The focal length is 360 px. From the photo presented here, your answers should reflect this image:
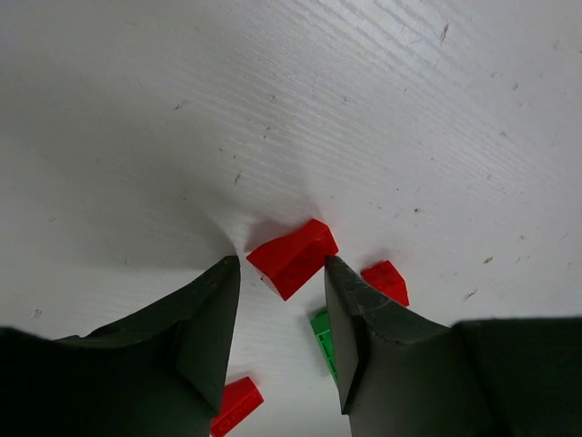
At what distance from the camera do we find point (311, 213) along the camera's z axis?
0.148 meters

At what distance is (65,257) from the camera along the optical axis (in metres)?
0.127

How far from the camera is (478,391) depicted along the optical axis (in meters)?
0.032

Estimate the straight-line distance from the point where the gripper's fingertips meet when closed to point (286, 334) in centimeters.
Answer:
5.6

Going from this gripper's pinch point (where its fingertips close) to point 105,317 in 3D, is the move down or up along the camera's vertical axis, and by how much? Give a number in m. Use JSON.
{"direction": "down", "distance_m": 0.023}

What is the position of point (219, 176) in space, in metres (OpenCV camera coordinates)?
(-0.026, -0.017, 0.127)

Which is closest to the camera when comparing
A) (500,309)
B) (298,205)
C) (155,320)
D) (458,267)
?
(155,320)

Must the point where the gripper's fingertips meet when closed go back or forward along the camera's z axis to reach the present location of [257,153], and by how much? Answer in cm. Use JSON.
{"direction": "back", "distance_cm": 2.3}

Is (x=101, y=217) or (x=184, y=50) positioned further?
(x=101, y=217)

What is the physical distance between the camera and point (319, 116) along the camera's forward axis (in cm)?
12.5

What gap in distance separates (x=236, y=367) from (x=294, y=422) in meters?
0.083

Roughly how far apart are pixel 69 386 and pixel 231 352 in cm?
14.7

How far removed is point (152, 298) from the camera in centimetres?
14.9

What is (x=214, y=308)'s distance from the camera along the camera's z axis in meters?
0.102

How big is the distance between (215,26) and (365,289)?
3.42 inches

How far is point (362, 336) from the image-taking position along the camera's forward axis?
0.231 ft

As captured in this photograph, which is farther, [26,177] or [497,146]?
[497,146]

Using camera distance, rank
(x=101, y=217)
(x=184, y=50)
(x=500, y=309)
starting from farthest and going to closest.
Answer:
1. (x=500, y=309)
2. (x=101, y=217)
3. (x=184, y=50)

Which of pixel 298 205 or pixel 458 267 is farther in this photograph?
pixel 458 267

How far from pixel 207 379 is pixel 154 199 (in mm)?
64

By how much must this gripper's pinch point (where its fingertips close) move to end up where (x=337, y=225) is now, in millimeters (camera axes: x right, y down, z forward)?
(25, -15, 6)

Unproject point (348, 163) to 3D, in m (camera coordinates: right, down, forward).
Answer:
(0.022, -0.024, 0.140)

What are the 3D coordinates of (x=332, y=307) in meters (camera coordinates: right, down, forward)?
(0.013, 0.027, 0.117)

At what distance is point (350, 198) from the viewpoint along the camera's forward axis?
14.9 centimetres

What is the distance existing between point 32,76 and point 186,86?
0.133 ft

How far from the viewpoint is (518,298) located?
0.234m
